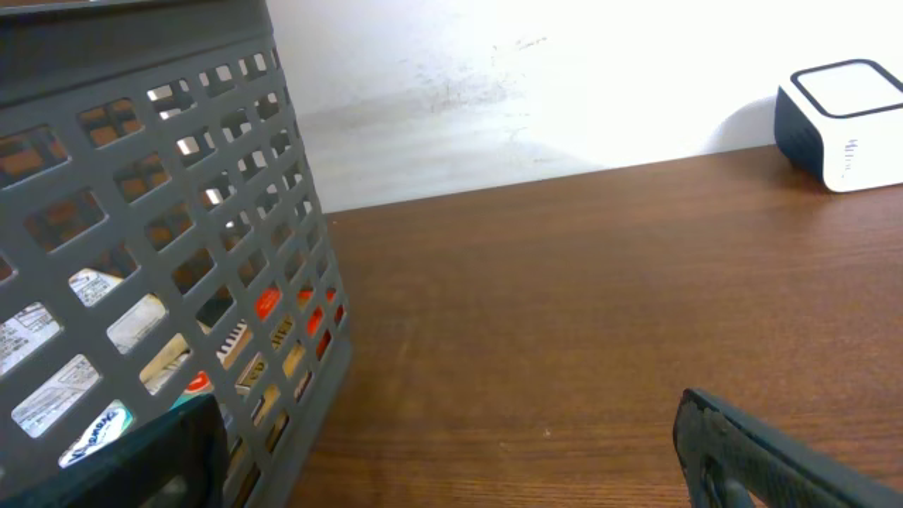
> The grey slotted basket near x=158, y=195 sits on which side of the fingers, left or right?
left
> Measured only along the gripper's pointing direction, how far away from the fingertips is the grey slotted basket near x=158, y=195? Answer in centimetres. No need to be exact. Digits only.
11
